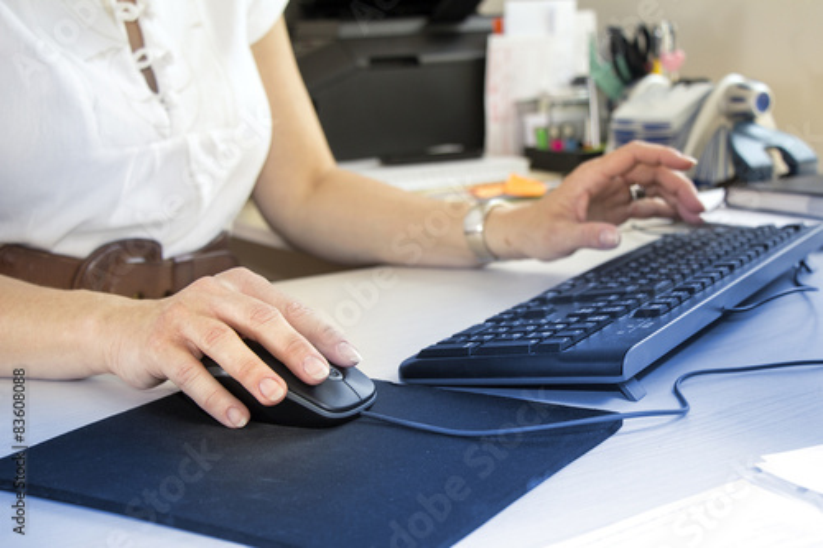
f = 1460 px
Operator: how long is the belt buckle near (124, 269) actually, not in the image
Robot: It's 0.07 metres long.
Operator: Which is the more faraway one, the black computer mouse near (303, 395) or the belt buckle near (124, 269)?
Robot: The belt buckle, I'd say.
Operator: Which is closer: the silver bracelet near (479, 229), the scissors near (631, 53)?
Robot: Going with the silver bracelet.
